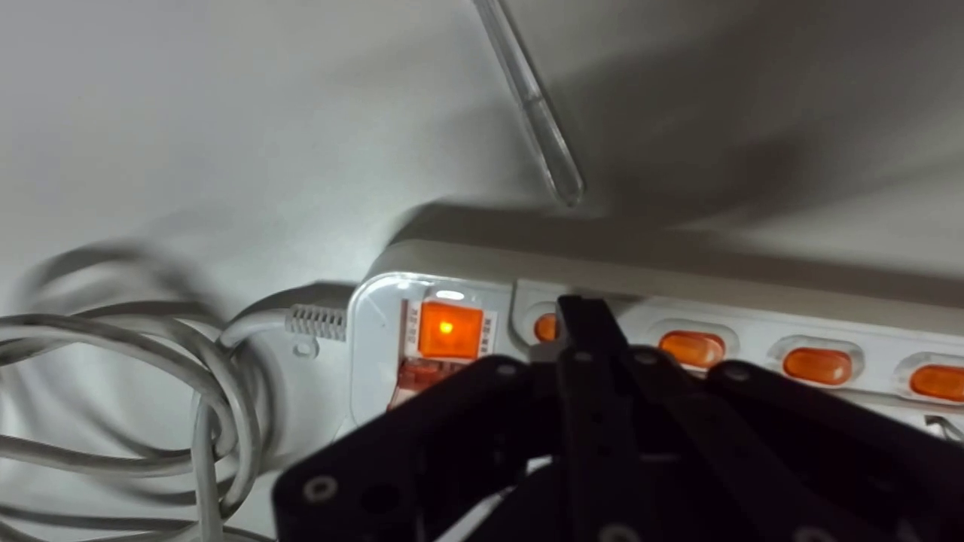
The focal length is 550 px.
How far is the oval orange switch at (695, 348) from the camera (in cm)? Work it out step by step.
True size ≈ 2.3 cm
Edges: (658, 345), (725, 352)
Size in pixels = √((725 − 658)² + (352 − 345)²) = 67 px
Distance from the camera = focal length × true size / size in pixels = 550 × 2.3 / 67 = 18.9 cm
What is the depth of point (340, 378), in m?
0.241
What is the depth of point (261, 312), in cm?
22.2
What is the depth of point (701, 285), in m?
0.199
